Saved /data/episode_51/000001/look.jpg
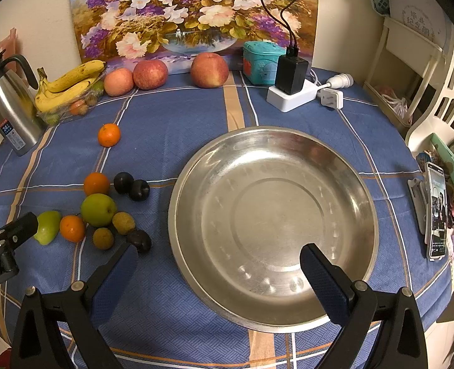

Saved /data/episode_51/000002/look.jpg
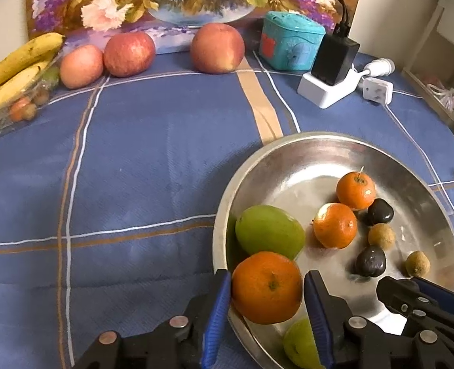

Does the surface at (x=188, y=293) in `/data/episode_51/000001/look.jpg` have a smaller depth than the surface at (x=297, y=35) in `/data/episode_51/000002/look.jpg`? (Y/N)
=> Y.
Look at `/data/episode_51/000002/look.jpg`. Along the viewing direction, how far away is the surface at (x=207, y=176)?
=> 0.211 metres.
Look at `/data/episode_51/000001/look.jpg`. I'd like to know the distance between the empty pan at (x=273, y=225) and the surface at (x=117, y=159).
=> 0.231 metres.
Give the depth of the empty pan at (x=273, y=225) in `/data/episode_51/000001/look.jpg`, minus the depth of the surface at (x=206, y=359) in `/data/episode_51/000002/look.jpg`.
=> 0.142 metres.
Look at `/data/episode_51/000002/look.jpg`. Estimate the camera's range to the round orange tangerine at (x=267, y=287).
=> 0.104 metres.
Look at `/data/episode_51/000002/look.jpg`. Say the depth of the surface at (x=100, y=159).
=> 0.220 metres.
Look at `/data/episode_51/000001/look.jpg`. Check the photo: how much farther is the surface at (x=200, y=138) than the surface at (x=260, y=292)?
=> 0.103 metres.
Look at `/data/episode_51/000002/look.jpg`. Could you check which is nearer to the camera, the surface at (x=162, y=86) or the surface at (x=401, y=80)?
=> The surface at (x=162, y=86).
